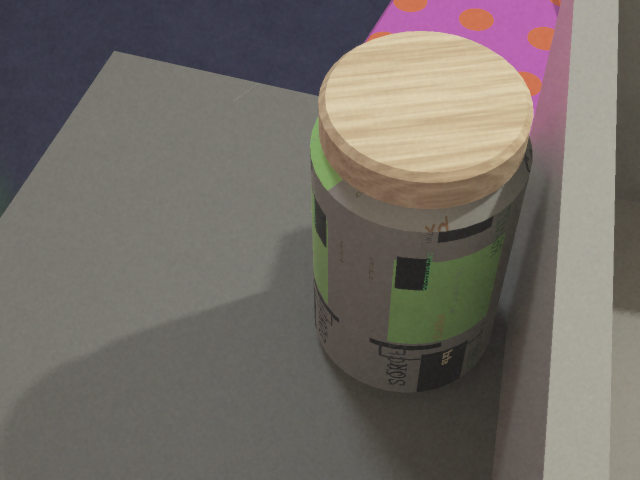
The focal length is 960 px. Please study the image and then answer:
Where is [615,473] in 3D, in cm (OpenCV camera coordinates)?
(10.0, 7.9, 32.8)

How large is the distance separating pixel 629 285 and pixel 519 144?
13.5 centimetres

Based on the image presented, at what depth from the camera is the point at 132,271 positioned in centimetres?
38.6

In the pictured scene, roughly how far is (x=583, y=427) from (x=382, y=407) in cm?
14.3

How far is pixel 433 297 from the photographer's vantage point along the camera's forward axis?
0.297 meters

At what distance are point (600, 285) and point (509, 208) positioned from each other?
0.052 metres

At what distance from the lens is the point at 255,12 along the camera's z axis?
1766 mm

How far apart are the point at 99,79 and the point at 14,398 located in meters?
0.169

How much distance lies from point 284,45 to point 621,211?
1.366 meters

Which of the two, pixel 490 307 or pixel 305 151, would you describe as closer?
pixel 490 307

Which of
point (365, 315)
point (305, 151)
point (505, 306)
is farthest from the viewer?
point (305, 151)

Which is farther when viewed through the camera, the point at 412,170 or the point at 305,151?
the point at 305,151

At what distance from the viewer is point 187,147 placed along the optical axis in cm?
42.7

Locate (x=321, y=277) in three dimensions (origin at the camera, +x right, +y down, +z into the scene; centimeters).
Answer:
(0.1, 1.3, 32.2)

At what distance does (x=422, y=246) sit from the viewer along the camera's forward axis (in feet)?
0.907

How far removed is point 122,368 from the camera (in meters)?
0.358

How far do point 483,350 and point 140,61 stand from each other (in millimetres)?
222

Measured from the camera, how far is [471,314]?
314 mm

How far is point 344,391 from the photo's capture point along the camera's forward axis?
0.352 metres

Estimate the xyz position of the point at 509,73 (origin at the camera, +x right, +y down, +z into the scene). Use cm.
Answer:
(5.5, -4.9, 28.2)

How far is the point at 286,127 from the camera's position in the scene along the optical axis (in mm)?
434

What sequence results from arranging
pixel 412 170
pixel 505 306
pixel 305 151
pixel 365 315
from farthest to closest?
1. pixel 305 151
2. pixel 505 306
3. pixel 365 315
4. pixel 412 170
